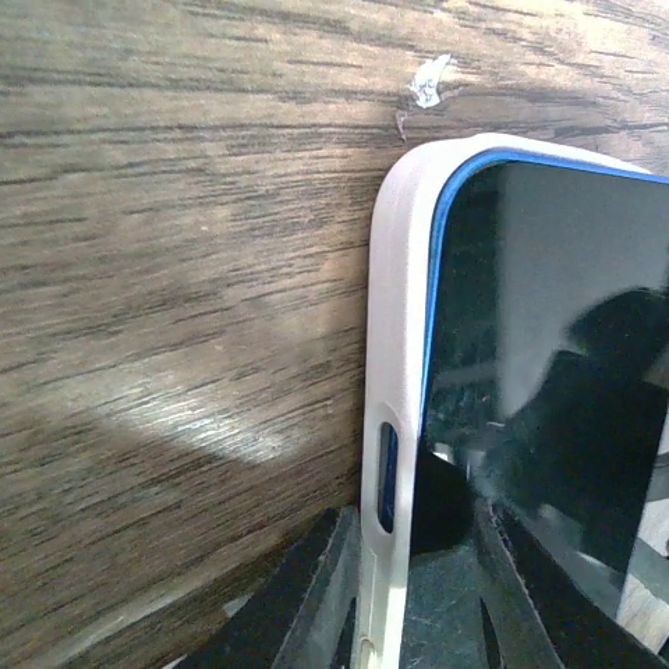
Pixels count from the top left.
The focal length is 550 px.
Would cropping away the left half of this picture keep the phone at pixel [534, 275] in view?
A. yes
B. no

A.

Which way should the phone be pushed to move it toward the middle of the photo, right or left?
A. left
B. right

A.

